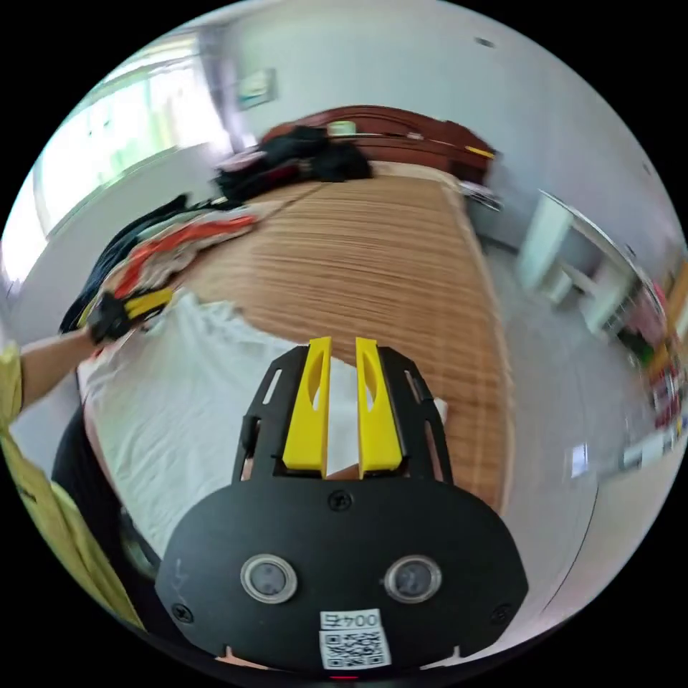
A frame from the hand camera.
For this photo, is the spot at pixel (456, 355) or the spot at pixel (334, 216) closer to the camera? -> The spot at pixel (456, 355)
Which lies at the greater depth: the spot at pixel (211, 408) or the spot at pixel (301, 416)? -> The spot at pixel (211, 408)
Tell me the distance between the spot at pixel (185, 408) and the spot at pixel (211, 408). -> About 2.0 inches
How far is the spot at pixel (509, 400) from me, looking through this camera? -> About 9.1 inches
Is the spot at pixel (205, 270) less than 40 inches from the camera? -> Yes
